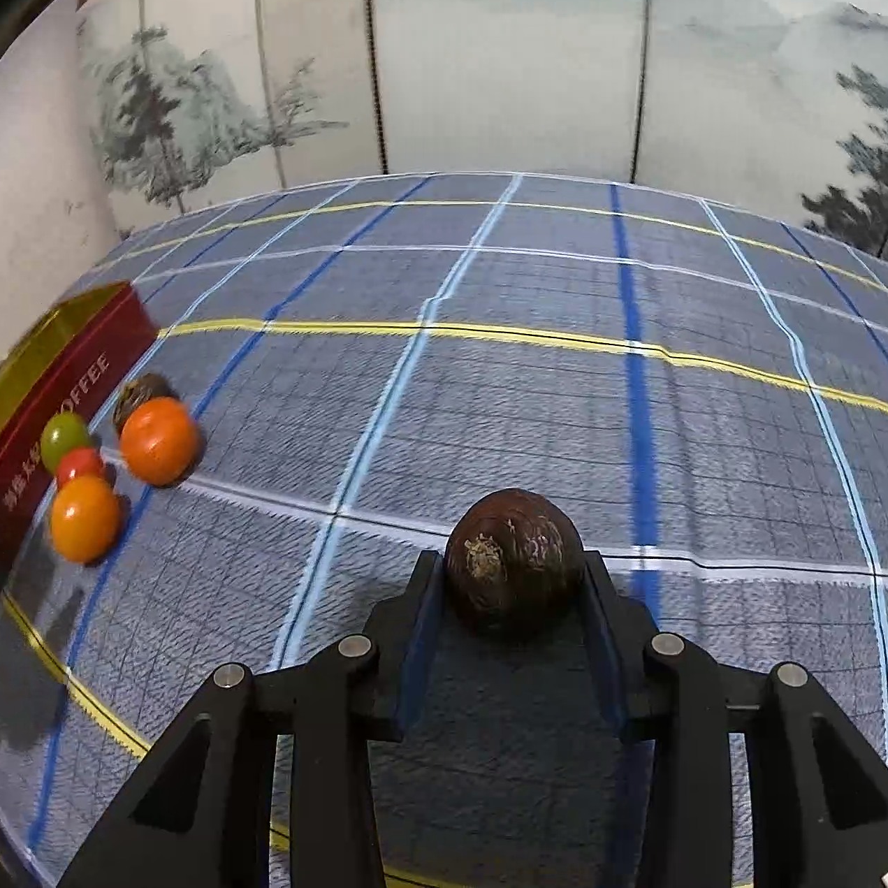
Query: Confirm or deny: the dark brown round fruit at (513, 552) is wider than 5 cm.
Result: No.
